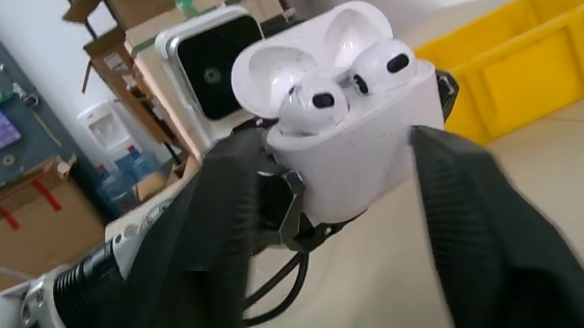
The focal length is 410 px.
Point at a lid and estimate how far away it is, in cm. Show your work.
Location: (322, 46)
Opposite edges: (237, 98), (375, 8)
Span in the image = sqrt((375 - 237)^2 + (98 - 8)^2) = 165 px
Physical span: about 4.7 cm
Distance from the camera = focal length * physical span / span in the image = 410 * 4.7 / 165 = 11.7 cm
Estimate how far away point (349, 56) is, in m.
0.12
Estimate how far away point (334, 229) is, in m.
0.16
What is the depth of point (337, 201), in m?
0.11
